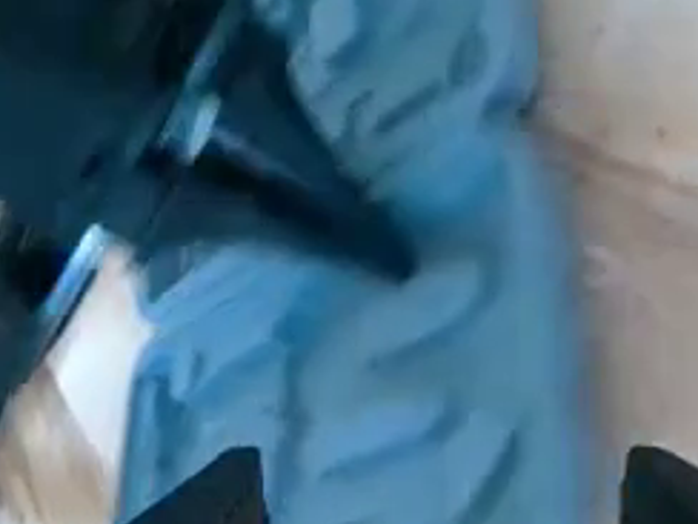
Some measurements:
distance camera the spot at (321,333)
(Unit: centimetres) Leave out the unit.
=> 31.1
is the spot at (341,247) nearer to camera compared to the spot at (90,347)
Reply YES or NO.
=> YES
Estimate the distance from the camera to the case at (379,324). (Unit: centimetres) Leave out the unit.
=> 29.1
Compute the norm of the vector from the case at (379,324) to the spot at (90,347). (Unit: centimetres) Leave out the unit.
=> 22.9
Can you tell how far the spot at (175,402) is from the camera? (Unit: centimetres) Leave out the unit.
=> 36.4
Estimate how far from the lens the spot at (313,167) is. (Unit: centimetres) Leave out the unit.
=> 26.6
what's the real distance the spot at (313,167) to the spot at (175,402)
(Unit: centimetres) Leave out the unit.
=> 14.1
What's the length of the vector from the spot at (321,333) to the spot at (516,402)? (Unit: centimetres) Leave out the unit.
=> 8.9
